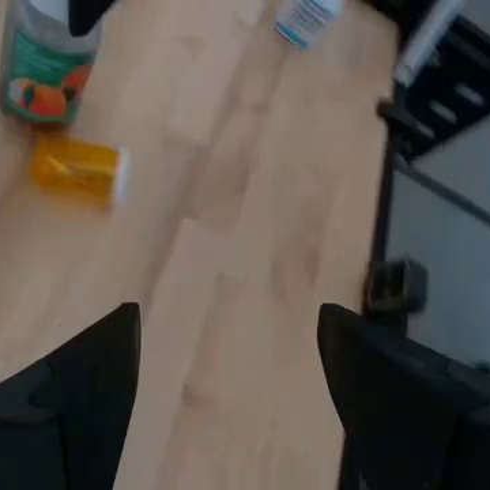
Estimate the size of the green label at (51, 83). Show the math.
True span ≈ 5.1 cm
Edge pixels: (10, 71), (81, 93)
Span in pixels = √((81 - 10)² + (93 - 71)²) = 74 px
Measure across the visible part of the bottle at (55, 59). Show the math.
True span ≈ 6.2 cm
Edge pixels: (1, 53), (91, 64)
Span in pixels = √((91 - 1)² + (64 - 53)²) = 91 px
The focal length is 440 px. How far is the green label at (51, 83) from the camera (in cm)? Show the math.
Depth = focal length · true span / span in pixels = 440 · 5.1 / 74 = 30.3 cm
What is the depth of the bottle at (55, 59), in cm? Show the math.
Depth = focal length · true span / span in pixels = 440 · 6.2 / 91 = 30.0 cm
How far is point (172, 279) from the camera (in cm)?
36.5
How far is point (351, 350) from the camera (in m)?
0.088
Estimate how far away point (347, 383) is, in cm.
9.1
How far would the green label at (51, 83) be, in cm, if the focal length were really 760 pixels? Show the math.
Depth = focal length · true span / span in pixels = 760 · 5.1 / 74 = 52.4 cm
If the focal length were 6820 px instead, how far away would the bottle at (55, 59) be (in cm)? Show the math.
Depth = focal length · true span / span in pixels = 6820 · 6.2 / 91 = 464.7 cm
